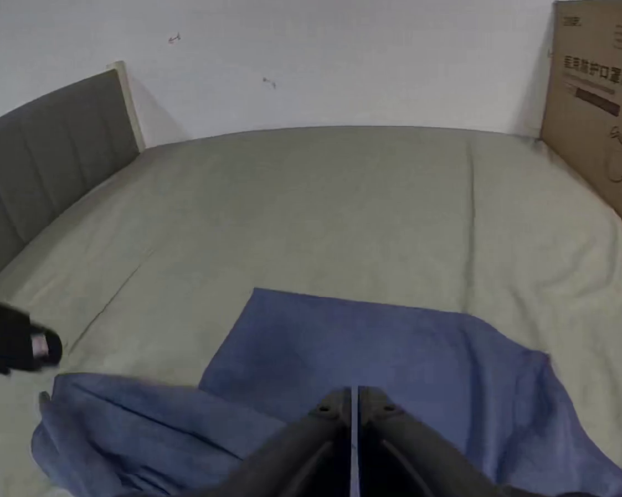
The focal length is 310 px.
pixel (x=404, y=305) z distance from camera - 13.5 inches
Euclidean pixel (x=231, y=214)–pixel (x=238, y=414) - 14.9 inches
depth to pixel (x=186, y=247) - 19.5 inches
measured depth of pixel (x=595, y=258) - 13.9 inches
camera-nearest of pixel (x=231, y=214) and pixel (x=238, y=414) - pixel (x=238, y=414)
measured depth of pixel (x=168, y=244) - 20.2 inches
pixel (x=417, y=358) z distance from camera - 11.2 inches
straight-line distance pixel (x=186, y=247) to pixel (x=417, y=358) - 15.3 inches
